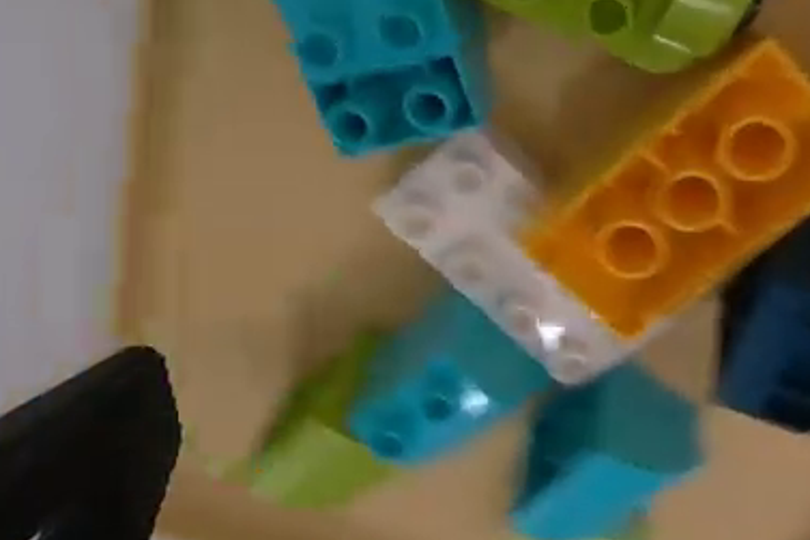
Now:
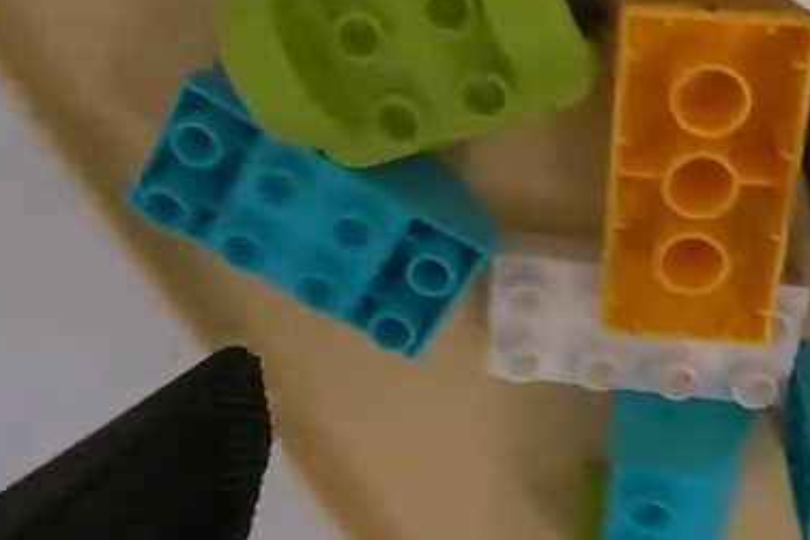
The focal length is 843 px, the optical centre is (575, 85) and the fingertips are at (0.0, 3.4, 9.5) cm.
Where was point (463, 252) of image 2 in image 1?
[462, 109]
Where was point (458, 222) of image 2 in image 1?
[472, 83]
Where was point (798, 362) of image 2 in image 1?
[615, 370]
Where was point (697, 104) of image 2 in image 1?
[744, 143]
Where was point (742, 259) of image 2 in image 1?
[664, 271]
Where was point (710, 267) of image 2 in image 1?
[635, 260]
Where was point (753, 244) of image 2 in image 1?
[682, 267]
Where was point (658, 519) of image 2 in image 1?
[438, 415]
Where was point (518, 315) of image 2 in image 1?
[450, 186]
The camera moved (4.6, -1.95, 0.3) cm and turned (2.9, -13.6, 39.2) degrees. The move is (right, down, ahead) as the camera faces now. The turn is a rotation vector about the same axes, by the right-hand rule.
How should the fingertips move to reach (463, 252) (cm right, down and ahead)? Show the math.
In image 1: (462, 109)
Lens distortion: small
Corrected for the turn = (462, 109) rotated by (-2.9, 13.6, -39.2) degrees = (703, 149)
Shift in x = 703 - 463 = 240 px
Pixels from centre = 703 - 575 = 128 px
Depth = (focal length * move right - pixels from centre * move ahead) / shift = (843 * 4.6 - 128 * 0.3) / 240 = (3877.8 - 38.4) / 240 = 3839.4 / 240 = 16.0 cm
Right of the camera = (x - centre x) * depth / focal length = (463 - 575) * 16.0 / 843 = -2.1 cm
Down from the camera = (y - centre y) * depth / focal length = (252 - 85) * 16.0 / 843 = 3.2 cm
Offset = (right, down, depth) - fingertips = (-2.1, 3.2, 16.0) - (0.0, 3.4, 9.5) = (-2.1, -0.2, 6.5) cm
Between the fingers? no
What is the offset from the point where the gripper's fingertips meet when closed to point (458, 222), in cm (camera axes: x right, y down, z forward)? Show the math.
In image 1: (472, 83)
Lens distortion: small
Corrected for the turn = (472, 83) rotated by (-2.9, 13.6, -39.2) degrees = (694, 122)
Shift in x = 694 - 458 = 236 px
Pixels from centre = 694 - 575 = 119 px
Depth = (focal length * move right - pixels from centre * move ahead) / shift = (843 * 4.6 - 119 * 0.3) / 236 = (3877.8 - 35.7) / 236 = 3842.1 / 236 = 16.3 cm
Right of the camera = (x - centre x) * depth / focal length = (458 - 575) * 16.3 / 843 = -2.3 cm
Down from the camera = (y - centre y) * depth / focal length = (222 - 85) * 16.3 / 843 = 2.6 cm
Offset = (right, down, depth) - fingertips = (-2.3, 2.6, 16.3) - (0.0, 3.4, 9.5) = (-2.3, -0.8, 6.8) cm
Between the fingers? no
